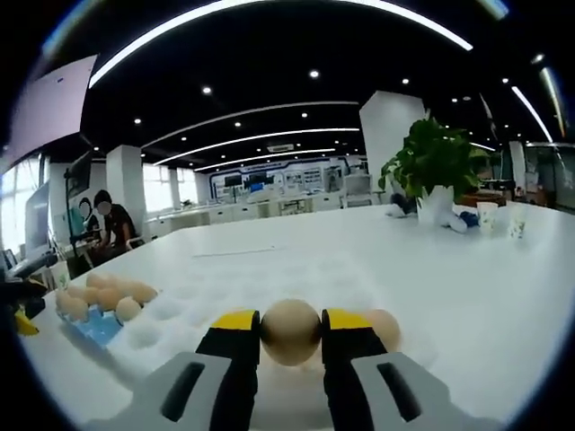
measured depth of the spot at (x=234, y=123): 4.17 meters
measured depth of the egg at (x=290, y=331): 0.09 meters
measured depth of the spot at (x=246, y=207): 2.72 meters
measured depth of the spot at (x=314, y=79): 2.74 meters
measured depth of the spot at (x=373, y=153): 3.45 meters
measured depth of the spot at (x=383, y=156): 3.11 meters
